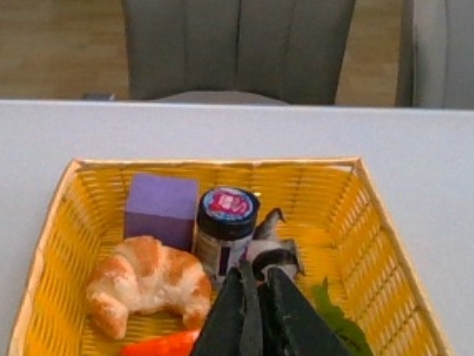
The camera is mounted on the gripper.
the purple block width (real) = 57 mm.
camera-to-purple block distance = 548 mm.
